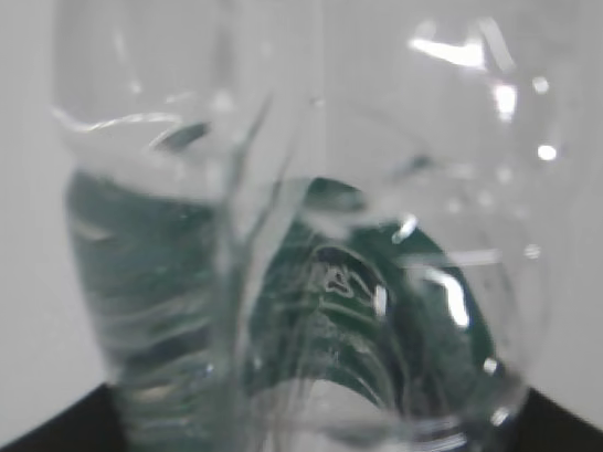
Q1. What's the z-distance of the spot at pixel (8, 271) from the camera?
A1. 11.7 inches

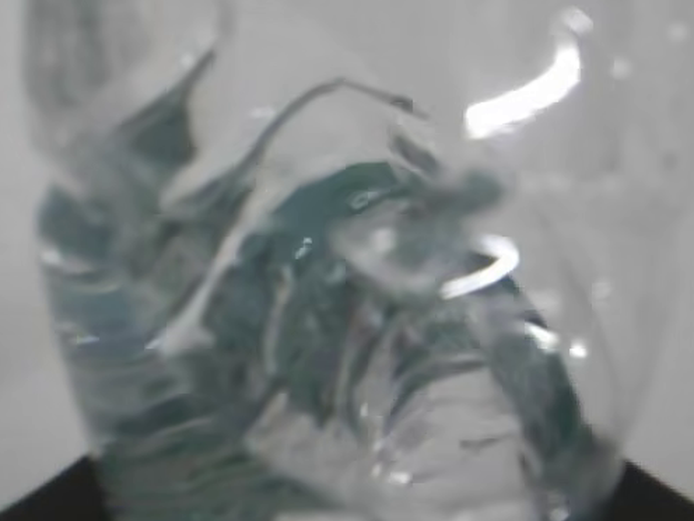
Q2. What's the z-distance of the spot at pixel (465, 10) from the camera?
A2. 13.8 inches

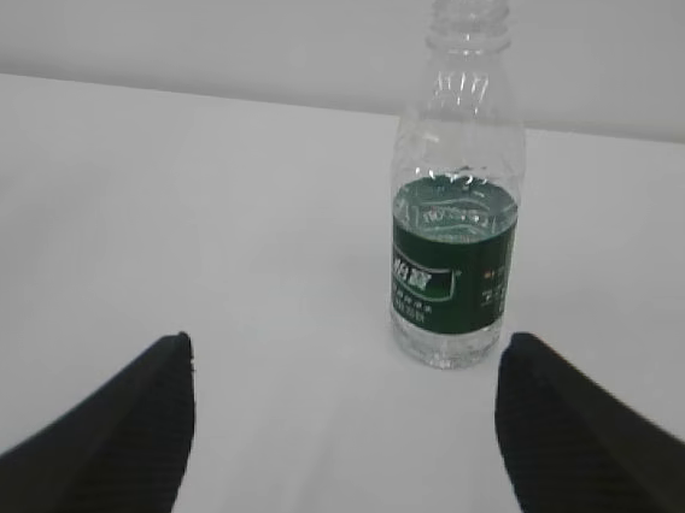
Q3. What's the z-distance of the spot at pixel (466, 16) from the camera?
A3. 8.6 inches

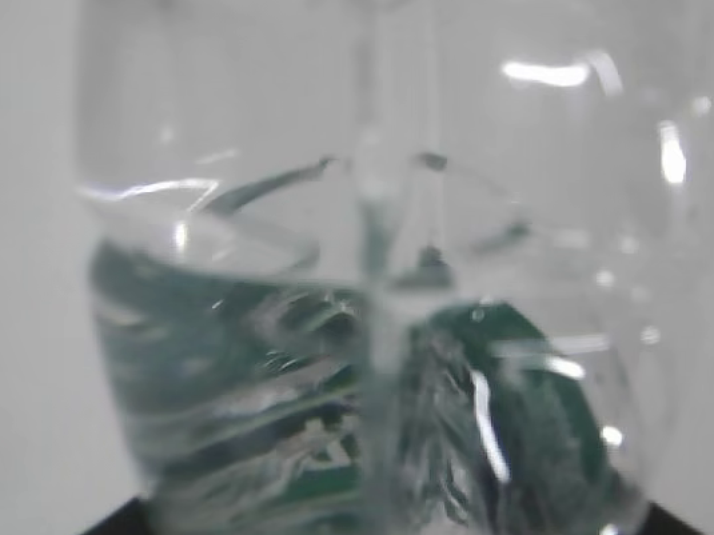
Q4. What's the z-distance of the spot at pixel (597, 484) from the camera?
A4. 3.2 inches

